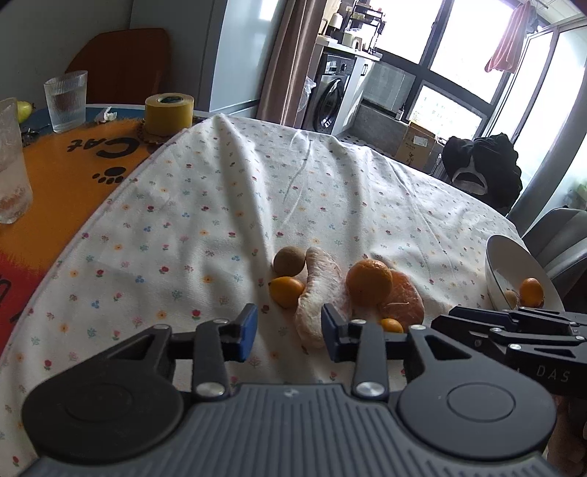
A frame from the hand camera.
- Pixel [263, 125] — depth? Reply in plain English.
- That's 0.453m.
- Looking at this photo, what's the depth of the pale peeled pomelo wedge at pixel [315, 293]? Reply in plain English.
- Looks like 0.192m.
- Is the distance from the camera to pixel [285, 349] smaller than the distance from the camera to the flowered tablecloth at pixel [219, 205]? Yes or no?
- Yes.
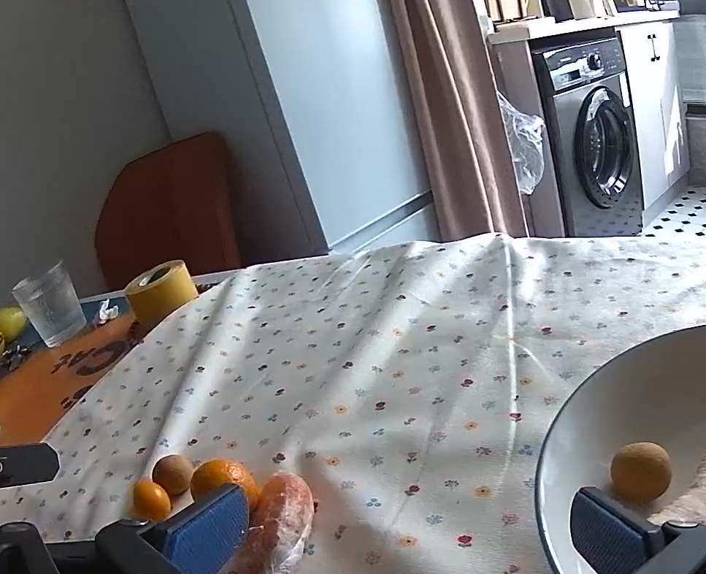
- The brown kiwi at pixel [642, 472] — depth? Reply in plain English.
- That's 0.194m.
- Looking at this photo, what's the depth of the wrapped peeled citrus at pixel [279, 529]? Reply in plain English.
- Looks like 0.237m.
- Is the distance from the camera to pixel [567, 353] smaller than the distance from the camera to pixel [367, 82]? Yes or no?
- Yes.
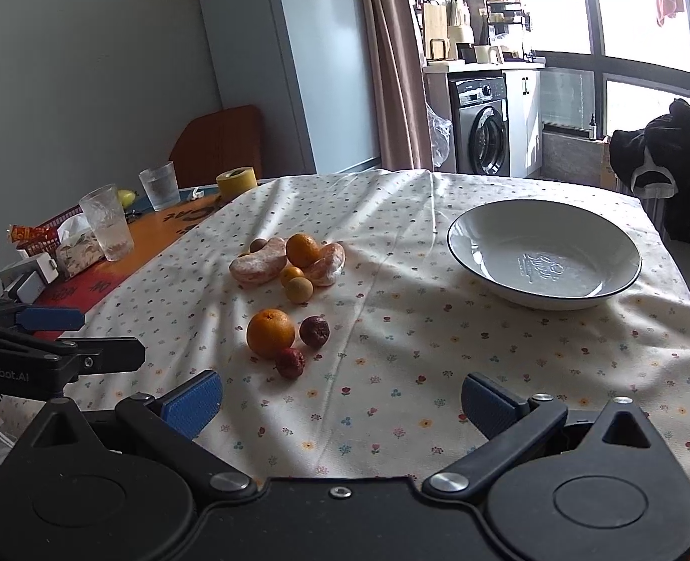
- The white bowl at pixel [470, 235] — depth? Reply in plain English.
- That's 0.390m.
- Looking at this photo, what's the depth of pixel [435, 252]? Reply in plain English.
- Looks like 0.417m.
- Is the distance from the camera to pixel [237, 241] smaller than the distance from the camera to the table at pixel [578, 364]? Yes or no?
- No.
